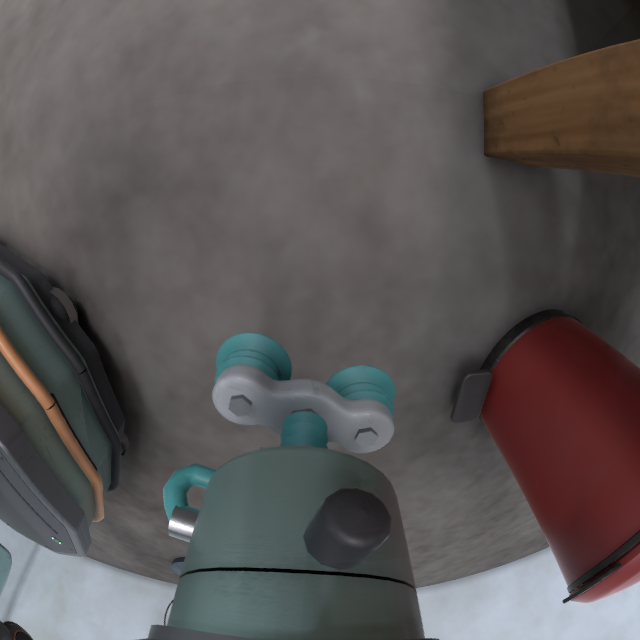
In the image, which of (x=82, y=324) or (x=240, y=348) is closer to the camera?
(x=240, y=348)

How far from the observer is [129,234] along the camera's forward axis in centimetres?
33.7

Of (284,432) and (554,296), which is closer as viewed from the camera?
(284,432)

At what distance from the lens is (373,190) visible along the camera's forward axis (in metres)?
0.33

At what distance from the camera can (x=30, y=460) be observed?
19.7 cm

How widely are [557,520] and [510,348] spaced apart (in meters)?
0.25

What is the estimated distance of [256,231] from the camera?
0.34 metres

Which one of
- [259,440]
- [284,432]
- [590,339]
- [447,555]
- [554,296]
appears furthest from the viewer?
[447,555]

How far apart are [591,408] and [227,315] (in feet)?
1.49

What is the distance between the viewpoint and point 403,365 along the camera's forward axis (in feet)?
1.41

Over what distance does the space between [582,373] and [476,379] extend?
153 millimetres

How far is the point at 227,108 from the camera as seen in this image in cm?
28.1

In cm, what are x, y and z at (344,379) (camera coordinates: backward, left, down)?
(-12.7, -1.0, 2.5)

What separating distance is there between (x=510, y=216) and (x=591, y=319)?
284 mm

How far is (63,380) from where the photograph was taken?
28.7cm

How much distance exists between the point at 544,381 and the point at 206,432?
51.6 cm

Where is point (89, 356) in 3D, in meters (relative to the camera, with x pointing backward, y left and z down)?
(-0.349, 0.324, 0.051)

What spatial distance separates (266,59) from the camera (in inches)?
10.11

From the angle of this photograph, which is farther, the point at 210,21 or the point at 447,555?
the point at 447,555

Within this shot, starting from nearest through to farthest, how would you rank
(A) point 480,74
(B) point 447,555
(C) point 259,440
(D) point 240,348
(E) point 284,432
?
(E) point 284,432 < (D) point 240,348 < (A) point 480,74 < (C) point 259,440 < (B) point 447,555

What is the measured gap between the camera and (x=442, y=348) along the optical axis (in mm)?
419

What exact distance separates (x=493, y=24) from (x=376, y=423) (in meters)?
0.48

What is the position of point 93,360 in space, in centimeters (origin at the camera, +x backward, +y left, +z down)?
(-35.7, 32.4, 5.8)
